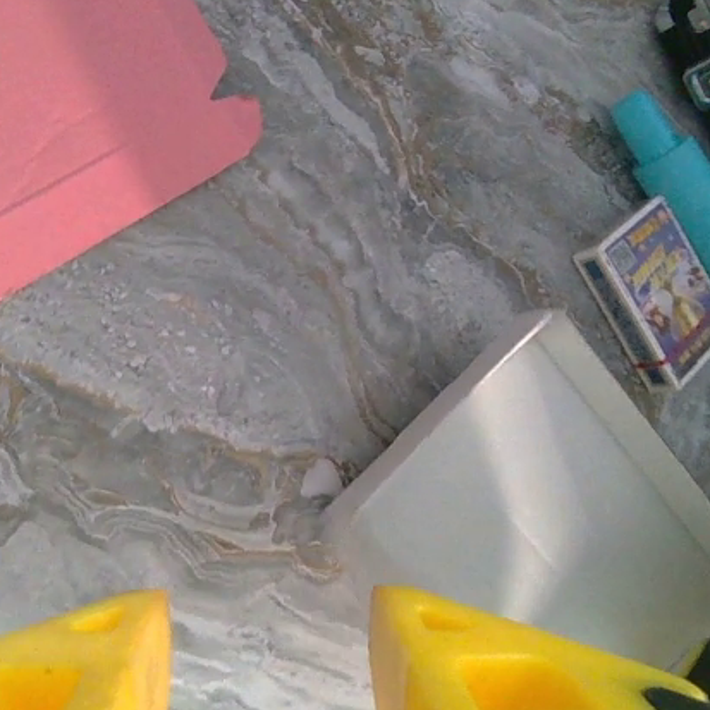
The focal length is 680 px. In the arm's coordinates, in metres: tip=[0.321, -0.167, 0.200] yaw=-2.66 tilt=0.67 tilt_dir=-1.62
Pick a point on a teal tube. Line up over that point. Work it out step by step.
Teal tube: pixel (674, 171)
Spot straight below the gripper: (94, 512)
Gap right in the image ≈ 0.291 m
Gap up in the image ≈ 0.170 m
Image right, in the arm's axes = (cos(yaw), sin(yaw)) = (cos(-2.66), sin(-2.66)) = (-0.886, -0.463)
Image up, in the arm's axes = (-sin(yaw), cos(yaw)) = (0.463, -0.886)
Move = gap right × image right + gap up × image up = 0.291 × (-0.886, -0.463) + 0.170 × (0.463, -0.886) = (-0.179, -0.285) m
Goal = tip + move = (0.321, -0.167) + (-0.179, -0.285) = (0.142, -0.452) m
Distance to move = √((-0.179)² + (-0.285)²) = 0.337 m
Lined up before the move (within 0.02 m)? 0.337 ≥ 0.02, so no
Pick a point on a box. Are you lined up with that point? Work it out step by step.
Box: pixel (645, 274)
Spot straight below the gripper: (94, 512)
Gap right in the image ≈ 0.274 m
Gap up in the image ≈ 0.114 m
Image right, in the arm's axes = (cos(yaw), sin(yaw)) = (cos(-2.66), sin(-2.66)) = (-0.886, -0.463)
Image up, in the arm's axes = (-sin(yaw), cos(yaw)) = (0.463, -0.886)
Move = gap right × image right + gap up × image up = 0.274 × (-0.886, -0.463) + 0.114 × (0.463, -0.886) = (-0.190, -0.228) m
Goal = tip + move = (0.321, -0.167) + (-0.190, -0.228) = (0.131, -0.395) m
Distance to move = √((-0.190)² + (-0.228)²) = 0.297 m
Lined up (within 0.02 m)? 0.297 ≥ 0.02, so no
